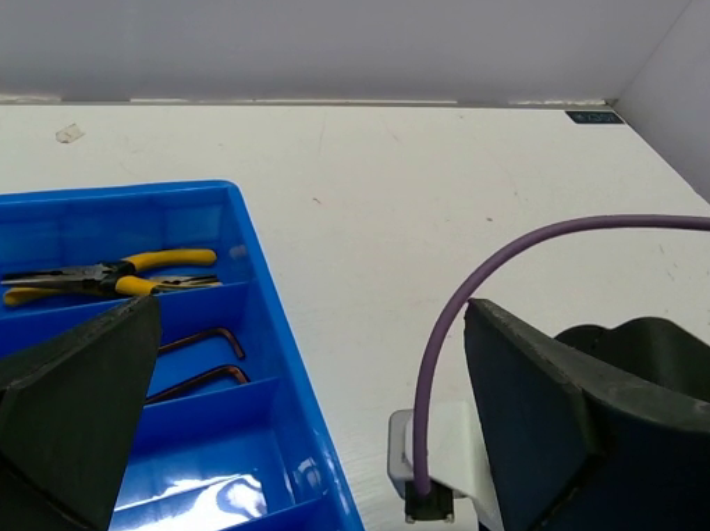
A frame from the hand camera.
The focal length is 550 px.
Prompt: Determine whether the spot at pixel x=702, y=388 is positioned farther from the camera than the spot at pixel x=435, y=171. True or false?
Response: False

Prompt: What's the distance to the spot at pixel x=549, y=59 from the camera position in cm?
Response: 83.4 centimeters

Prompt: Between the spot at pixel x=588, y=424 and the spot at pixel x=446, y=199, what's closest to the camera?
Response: The spot at pixel x=588, y=424

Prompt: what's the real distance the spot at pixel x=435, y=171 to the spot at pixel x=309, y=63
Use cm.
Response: 21.2 centimeters

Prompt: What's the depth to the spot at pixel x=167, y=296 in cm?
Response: 38.9 centimeters

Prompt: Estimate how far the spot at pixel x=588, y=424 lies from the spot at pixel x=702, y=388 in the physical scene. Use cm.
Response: 15.6 centimeters

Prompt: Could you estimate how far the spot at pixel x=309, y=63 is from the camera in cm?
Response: 68.9 centimeters

